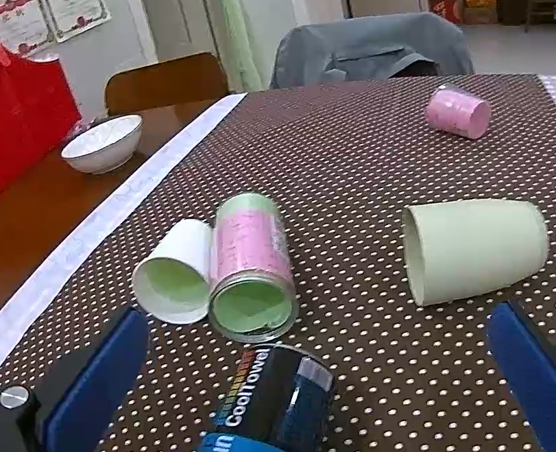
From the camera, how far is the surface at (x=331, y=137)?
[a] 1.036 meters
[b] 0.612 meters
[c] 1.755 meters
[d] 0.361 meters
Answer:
[b] 0.612 meters
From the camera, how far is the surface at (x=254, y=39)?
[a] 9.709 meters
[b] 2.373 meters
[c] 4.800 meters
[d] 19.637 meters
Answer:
[b] 2.373 meters
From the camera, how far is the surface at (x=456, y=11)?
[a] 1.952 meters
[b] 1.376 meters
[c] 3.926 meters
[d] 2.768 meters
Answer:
[c] 3.926 meters
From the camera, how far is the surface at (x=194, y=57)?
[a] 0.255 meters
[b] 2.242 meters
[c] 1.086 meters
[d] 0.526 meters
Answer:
[c] 1.086 meters
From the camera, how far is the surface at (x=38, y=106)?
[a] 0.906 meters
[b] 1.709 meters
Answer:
[a] 0.906 meters
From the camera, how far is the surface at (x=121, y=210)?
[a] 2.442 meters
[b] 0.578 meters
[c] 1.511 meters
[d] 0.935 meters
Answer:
[b] 0.578 meters
